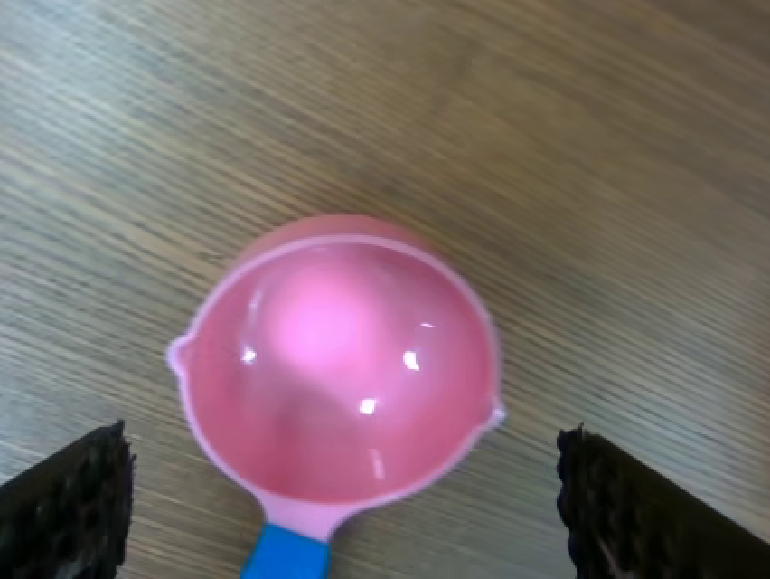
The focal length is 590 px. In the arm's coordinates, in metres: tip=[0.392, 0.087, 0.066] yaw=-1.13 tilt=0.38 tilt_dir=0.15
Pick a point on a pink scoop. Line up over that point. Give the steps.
Pink scoop: at (340, 379)
Spot straight below the gripper: (325, 348)
Error right in the picture: about 0.005 m
Error up in the picture: about -0.009 m
Picture right, in the arm's axes = (cos(yaw), sin(yaw)) = (cos(-1.13), sin(-1.13)) = (0.427, -0.904)
Picture up, in the arm's axes = (-sin(yaw), cos(yaw)) = (0.904, 0.427)
Move = error right * picture right + error up * picture up = 0.005 * (0.427, -0.904) + (-0.009) * (0.904, 0.427) = (-0.006, -0.008) m
New position = tip + move = (0.392, 0.087) + (-0.006, -0.008) = (0.386, 0.079) m
Length of the move = sqrt((-0.006)^2 + (-0.008)^2) = 0.010 m
Lined up before the move (within 0.02 m)? 0.010 < 0.02, so yes
